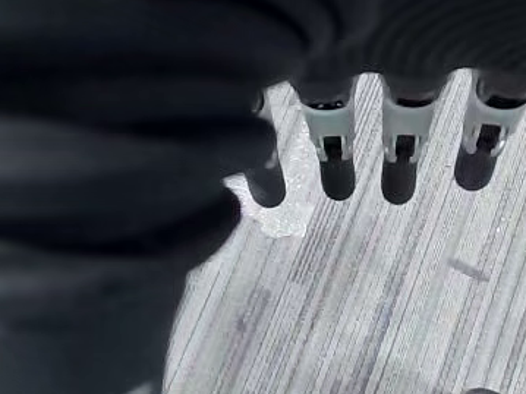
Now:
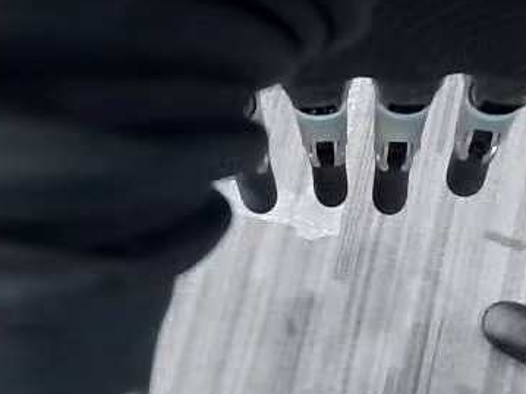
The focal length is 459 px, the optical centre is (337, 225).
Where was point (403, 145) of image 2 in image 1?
moved
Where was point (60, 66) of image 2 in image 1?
on the gripper
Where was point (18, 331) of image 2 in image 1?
on the gripper
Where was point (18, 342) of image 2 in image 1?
on the gripper
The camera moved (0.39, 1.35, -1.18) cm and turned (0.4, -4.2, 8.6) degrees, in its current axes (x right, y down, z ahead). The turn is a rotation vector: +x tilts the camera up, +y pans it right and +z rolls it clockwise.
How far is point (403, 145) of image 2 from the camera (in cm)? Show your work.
In image 1: it moved, so can't triangulate
Depth ~ 16.6 cm
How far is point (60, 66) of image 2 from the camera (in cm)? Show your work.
In image 1: it moves with the camera, so can't triangulate
Depth ~ 5.0 cm
